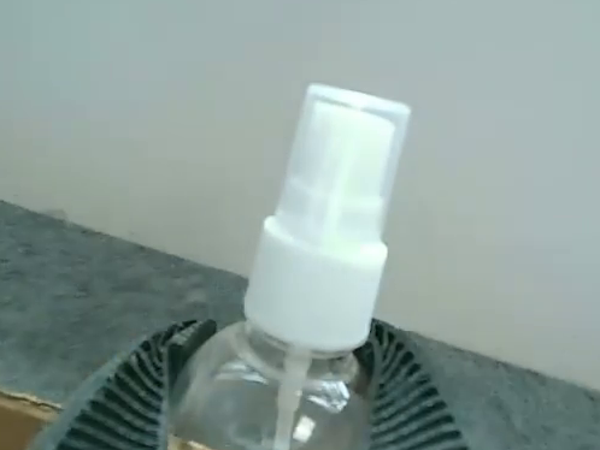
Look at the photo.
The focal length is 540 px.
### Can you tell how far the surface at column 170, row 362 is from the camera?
It's roughly 10.5 cm from the lens.

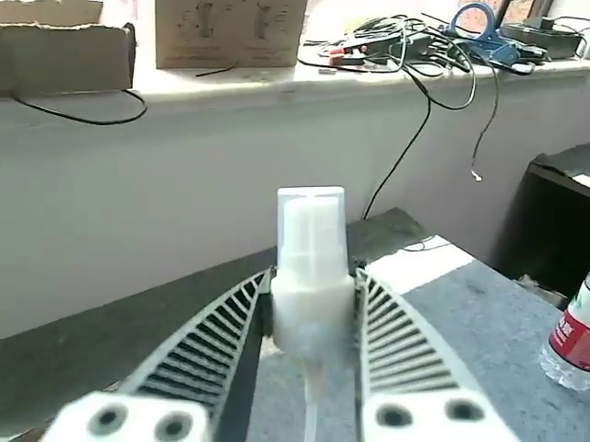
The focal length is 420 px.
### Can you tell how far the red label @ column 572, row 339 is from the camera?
It's roughly 48.9 cm from the lens.

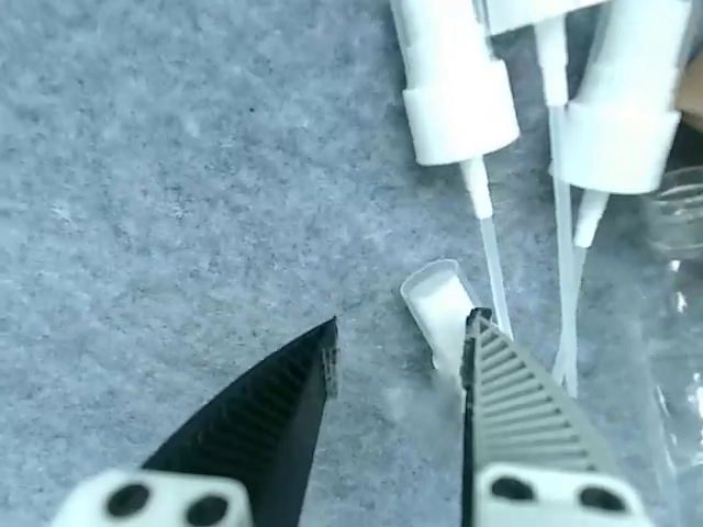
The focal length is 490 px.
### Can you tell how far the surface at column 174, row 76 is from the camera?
It's roughly 12.6 cm from the lens.

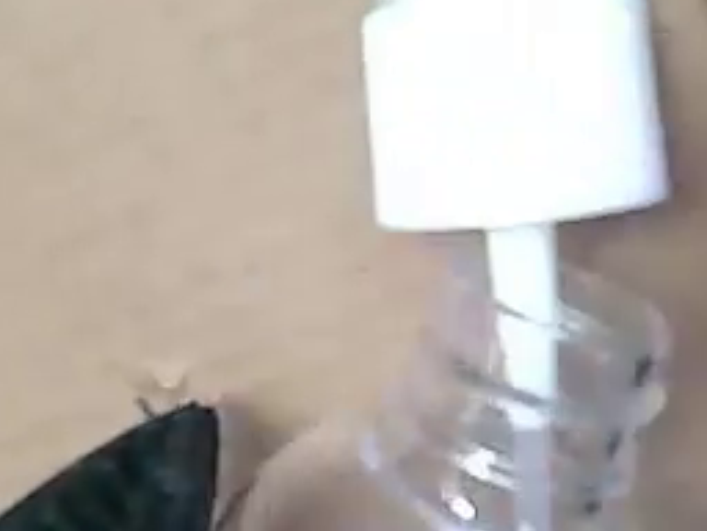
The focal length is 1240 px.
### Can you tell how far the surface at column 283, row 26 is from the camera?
It's roughly 11.0 cm from the lens.

